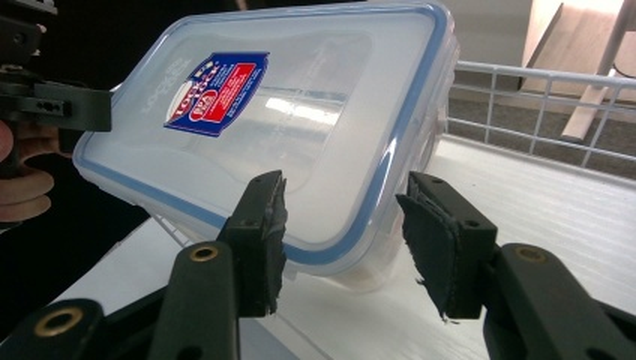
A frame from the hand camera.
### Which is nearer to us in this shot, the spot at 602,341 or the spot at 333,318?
The spot at 602,341

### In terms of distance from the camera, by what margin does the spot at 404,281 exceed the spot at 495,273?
About 0.278 metres

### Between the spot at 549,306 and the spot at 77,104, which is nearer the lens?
The spot at 549,306

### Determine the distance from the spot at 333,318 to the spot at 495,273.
About 0.299 metres

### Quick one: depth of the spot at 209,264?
About 0.062 metres

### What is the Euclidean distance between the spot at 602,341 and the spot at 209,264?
About 0.064 metres

